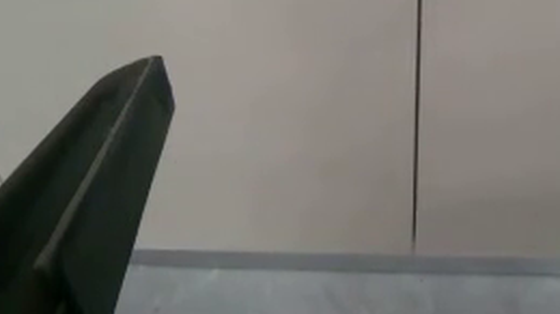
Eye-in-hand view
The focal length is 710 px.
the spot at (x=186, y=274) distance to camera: 83.5 centimeters.
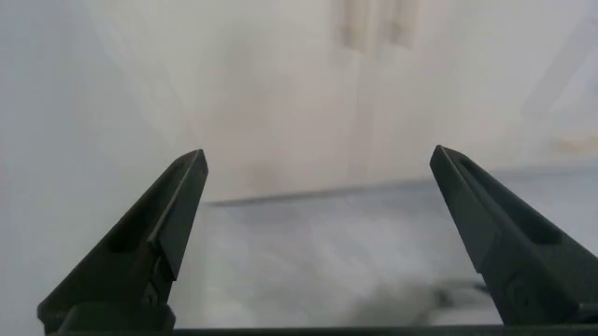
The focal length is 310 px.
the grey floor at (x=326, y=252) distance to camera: 85.5 centimeters.
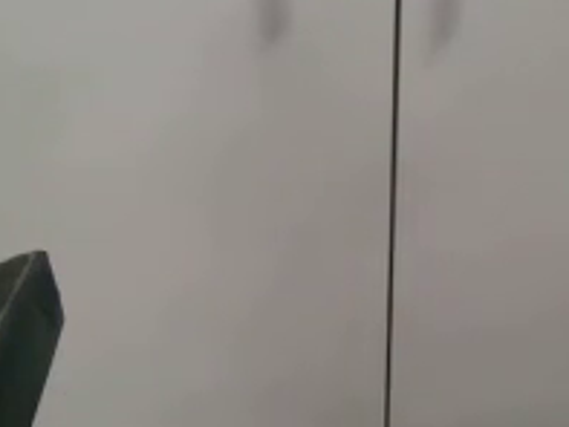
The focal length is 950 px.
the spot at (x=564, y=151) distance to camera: 46.5 centimeters.
